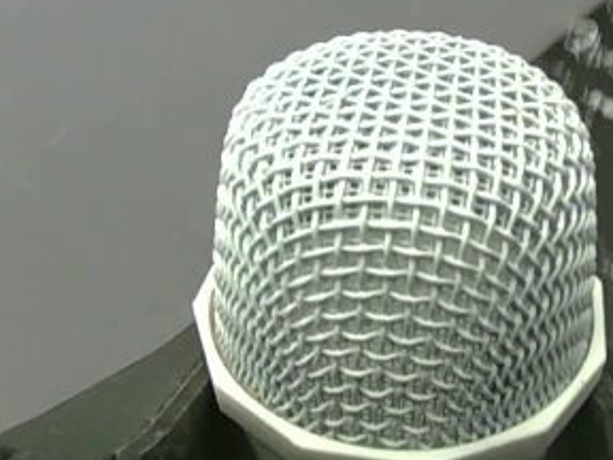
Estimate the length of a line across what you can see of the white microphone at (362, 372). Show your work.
Physical size ≈ 4.8 cm
Edge pixels: (214, 383), (605, 356)
Size in the image = √((605 − 214)² + (383 − 356)²) = 392 px
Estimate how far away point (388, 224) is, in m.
0.087
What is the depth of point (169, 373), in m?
0.100
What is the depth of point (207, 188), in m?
0.619
